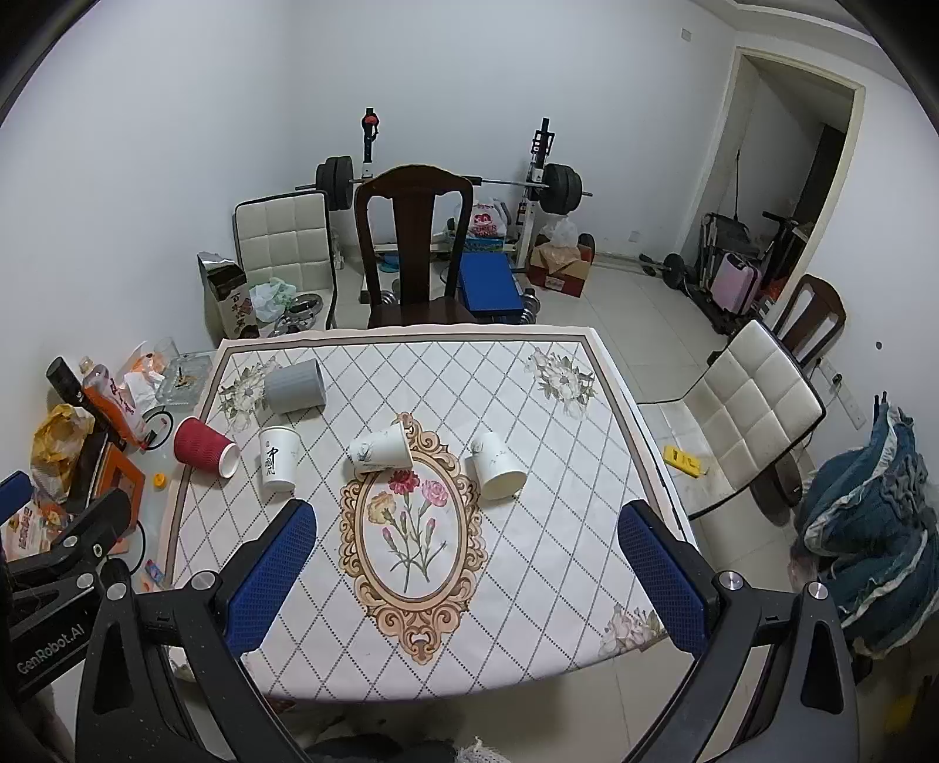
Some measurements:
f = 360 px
What distance is the orange box near (x=568, y=279) from the camera at, in inches? A rough figure will do. Leave out the unit.
=> 86
What distance is the grey cup near (x=291, y=388) from the camera at, in inches? A rough figure will do. Leave out the unit.
=> 22
What distance is the white paper cup near (x=380, y=451) from the camera at, in inches? A rough figure will do. Leave out the unit.
=> 21
What distance is the red ribbed cup near (x=200, y=446) from the camera at, in inches? A rough figure will do. Leave out the unit.
=> 19
Measure how far the orange box near (x=568, y=279) and the grey cup near (x=291, y=388) are from each other. I need it in inches. A rough figure will do. Leave out the unit.
=> 80
The white paper cup near (x=380, y=451): how wide, in inches? A rough figure will do. Leave out the unit.
=> 2
Checking: how far is the red ribbed cup near (x=200, y=446) from the white paper cup near (x=380, y=451), in inches? A rough figure will do. Leave out the unit.
=> 12
